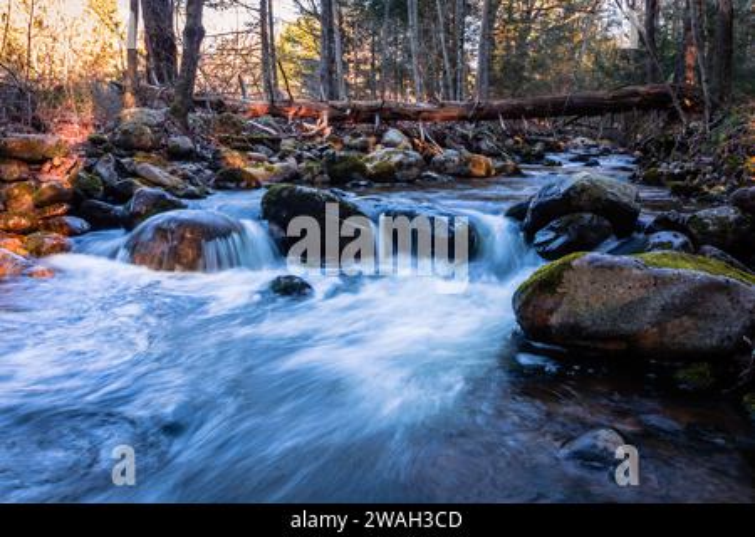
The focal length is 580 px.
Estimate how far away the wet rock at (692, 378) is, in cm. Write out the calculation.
Opposite edges: (673, 376), (715, 376)
Physical span ≈ 25.4 cm
Span in pixels = 715 - 673 = 42 px
Depth = focal length × physical span / span in pixels = 580 × 25.4 / 42 = 350.8 cm
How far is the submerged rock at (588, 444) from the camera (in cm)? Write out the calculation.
Opposite edges: (559, 450), (617, 459)
Physical span ≈ 28.5 cm
Span in pixels = √((617 - 559)² + (459 - 450)²) = 59 px
Depth = focal length × physical span / span in pixels = 580 × 28.5 / 59 = 280.2 cm
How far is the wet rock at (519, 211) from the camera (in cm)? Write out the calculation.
Opposite edges: (504, 215), (530, 199)
Physical span ≈ 38.7 cm
Span in pixels = √((530 - 504)² + (215 - 199)²) = 31 px
Depth = focal length × physical span / span in pixels = 580 × 38.7 / 31 = 724.1 cm
